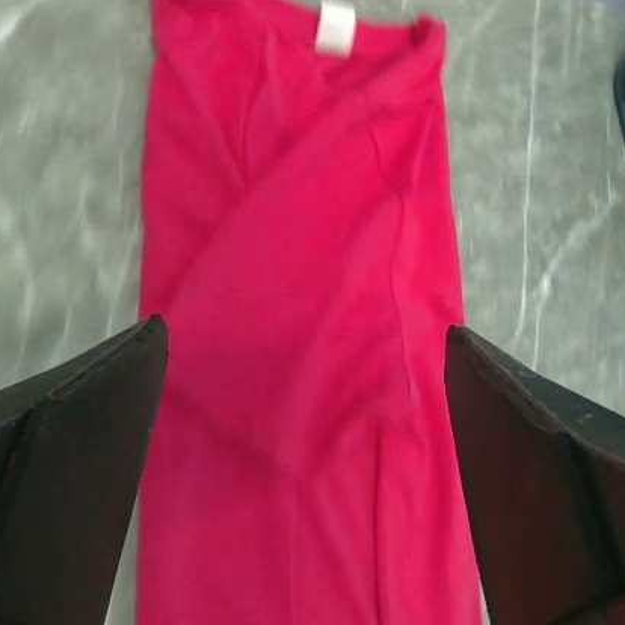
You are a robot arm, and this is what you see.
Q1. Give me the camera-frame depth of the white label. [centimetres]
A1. 37.0cm

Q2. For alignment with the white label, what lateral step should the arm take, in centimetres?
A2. 0.9cm right

